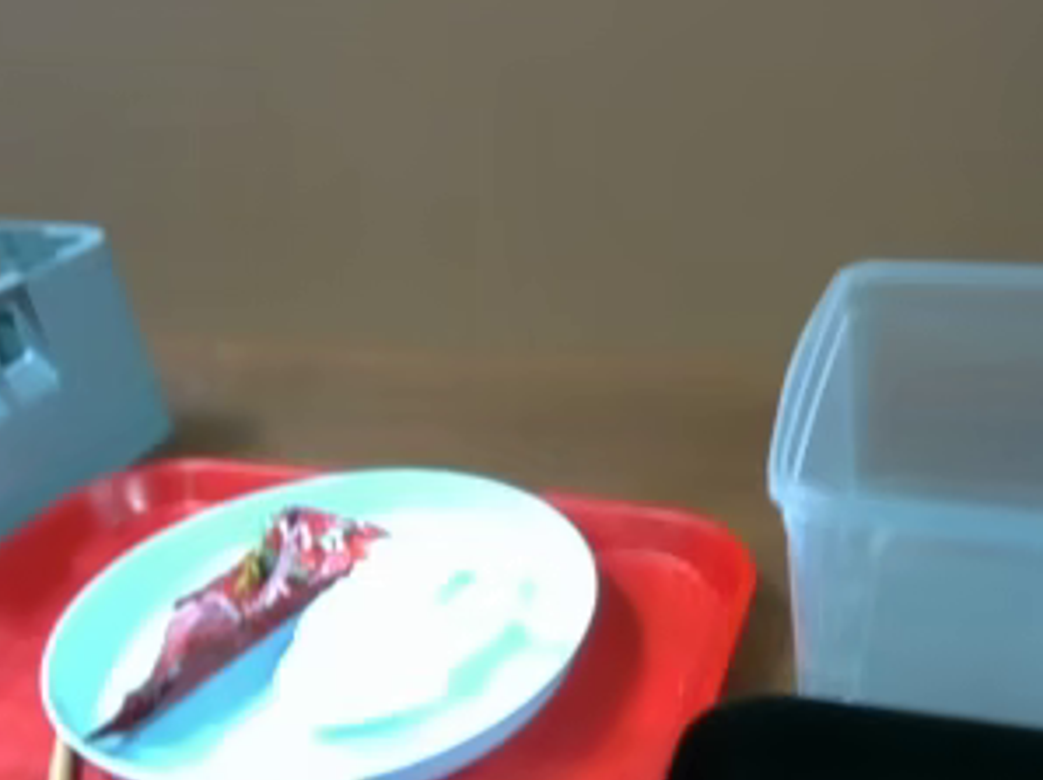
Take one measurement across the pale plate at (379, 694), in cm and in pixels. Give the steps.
Actual span ≈ 18.0 cm
Edges: (51, 644), (590, 621)
Span in pixels = √((590 - 51)² + (644 - 621)²) = 539 px
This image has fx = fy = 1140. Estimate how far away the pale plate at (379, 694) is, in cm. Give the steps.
Depth = focal length · actual span / span in pixels = 1140 · 18.0 / 539 = 38.1 cm
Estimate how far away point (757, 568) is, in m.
0.433
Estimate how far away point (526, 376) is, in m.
0.605
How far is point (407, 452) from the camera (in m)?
0.534
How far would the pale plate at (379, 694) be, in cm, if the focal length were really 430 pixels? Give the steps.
Depth = focal length · actual span / span in pixels = 430 · 18.0 / 539 = 14.4 cm
